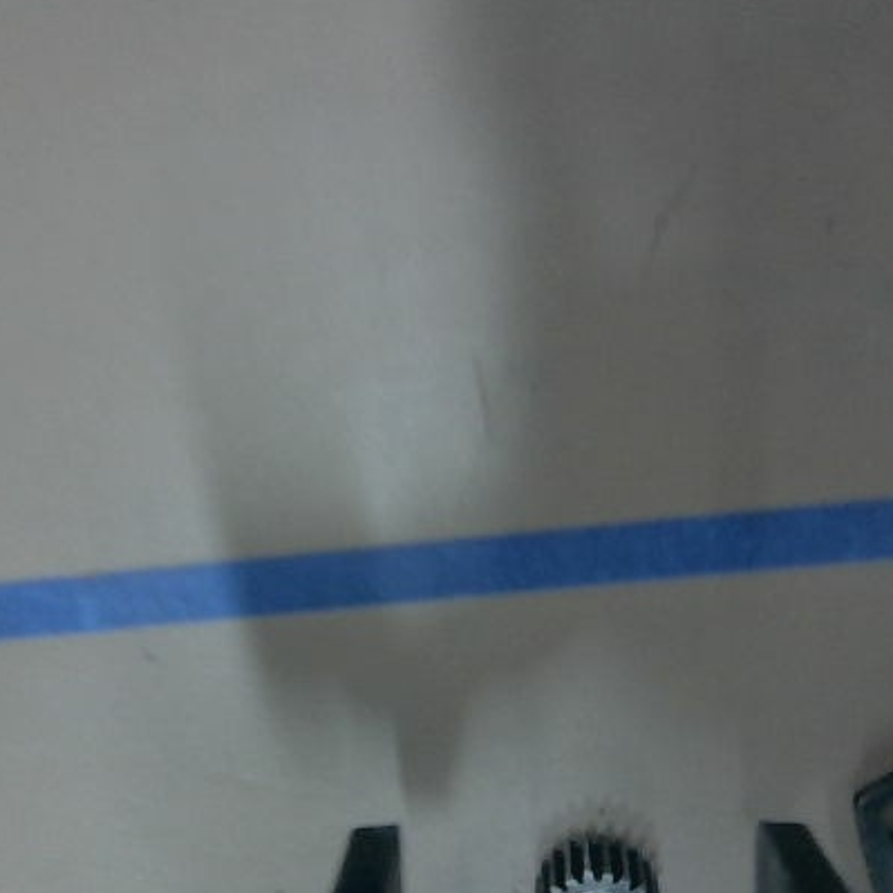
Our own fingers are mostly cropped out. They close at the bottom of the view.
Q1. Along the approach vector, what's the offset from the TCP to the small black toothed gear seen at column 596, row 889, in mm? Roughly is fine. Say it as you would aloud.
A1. thirteen millimetres

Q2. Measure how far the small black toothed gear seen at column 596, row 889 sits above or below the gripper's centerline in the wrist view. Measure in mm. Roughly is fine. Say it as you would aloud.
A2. down eight millimetres

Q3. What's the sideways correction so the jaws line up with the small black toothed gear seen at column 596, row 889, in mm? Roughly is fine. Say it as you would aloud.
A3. right four millimetres

